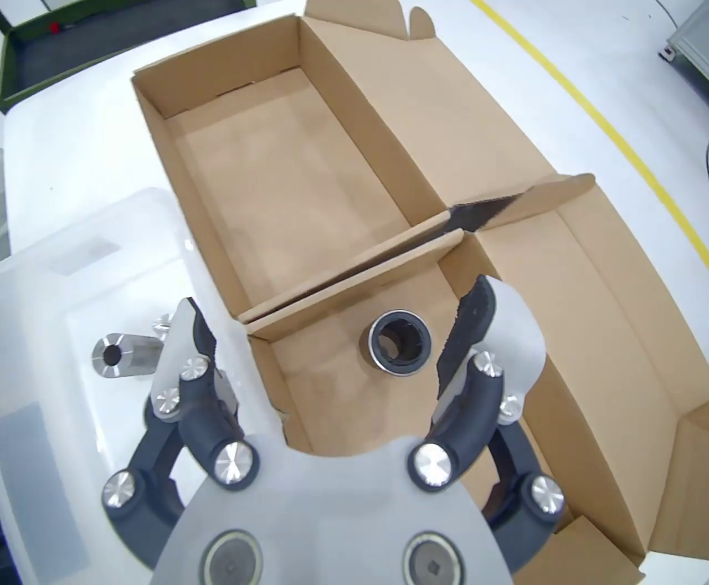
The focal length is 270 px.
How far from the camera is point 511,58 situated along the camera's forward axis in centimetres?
128.3

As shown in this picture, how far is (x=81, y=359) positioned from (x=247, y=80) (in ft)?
1.289

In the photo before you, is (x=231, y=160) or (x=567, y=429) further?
(x=231, y=160)

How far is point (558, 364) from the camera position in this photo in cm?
21.1

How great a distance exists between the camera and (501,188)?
0.307 metres

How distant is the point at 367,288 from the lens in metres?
0.263

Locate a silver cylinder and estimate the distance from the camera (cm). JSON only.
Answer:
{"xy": [118, 355], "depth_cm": 22.4}

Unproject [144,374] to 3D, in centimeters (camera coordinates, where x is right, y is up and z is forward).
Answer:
(-19.5, -8.8, 25.0)

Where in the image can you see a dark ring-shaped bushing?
[399, 343]

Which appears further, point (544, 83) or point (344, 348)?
point (544, 83)

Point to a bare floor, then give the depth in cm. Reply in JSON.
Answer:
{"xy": [276, 183], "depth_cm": 31.9}

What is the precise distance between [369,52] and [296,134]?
0.142 meters

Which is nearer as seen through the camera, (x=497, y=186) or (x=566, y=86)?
(x=497, y=186)

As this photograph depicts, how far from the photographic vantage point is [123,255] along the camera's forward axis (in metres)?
0.252

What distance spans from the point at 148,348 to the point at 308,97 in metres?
0.359

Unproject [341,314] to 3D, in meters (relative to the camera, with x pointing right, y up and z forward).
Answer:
(-0.006, -0.033, 0.284)

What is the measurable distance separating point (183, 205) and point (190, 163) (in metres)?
0.125

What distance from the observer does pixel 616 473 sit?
19.0 centimetres

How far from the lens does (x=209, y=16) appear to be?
2.208 feet

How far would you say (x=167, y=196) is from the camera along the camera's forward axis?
20.7 centimetres
